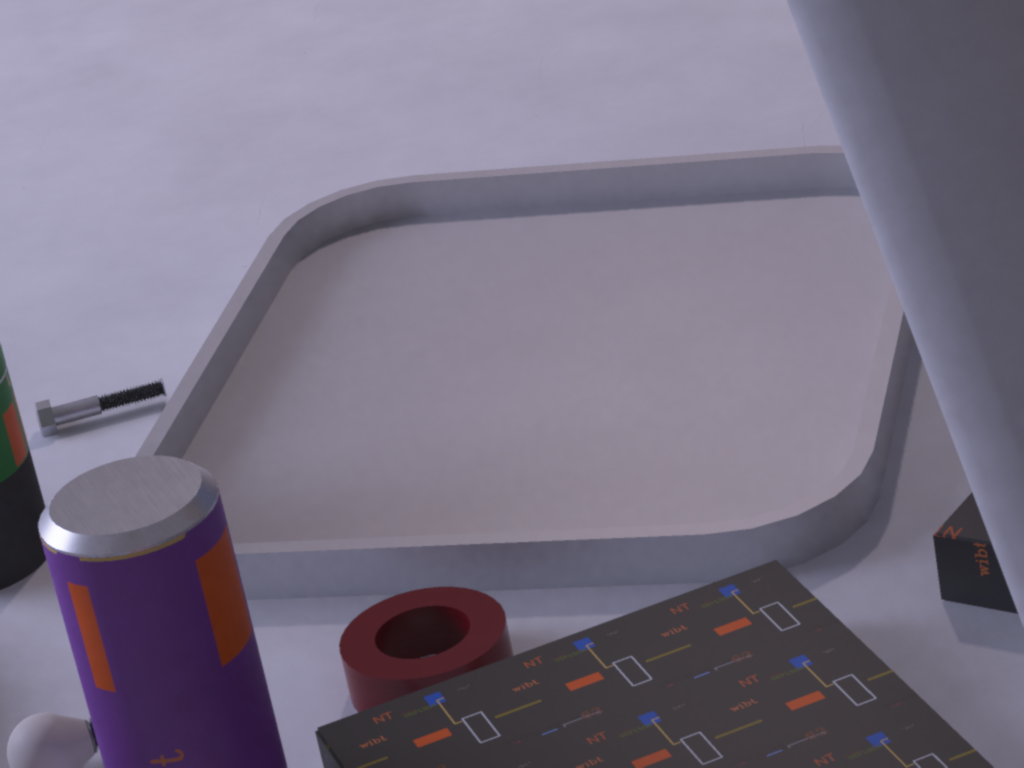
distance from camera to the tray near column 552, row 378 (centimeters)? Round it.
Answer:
124
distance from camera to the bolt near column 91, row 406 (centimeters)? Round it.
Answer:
128
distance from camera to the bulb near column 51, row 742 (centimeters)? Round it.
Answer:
104
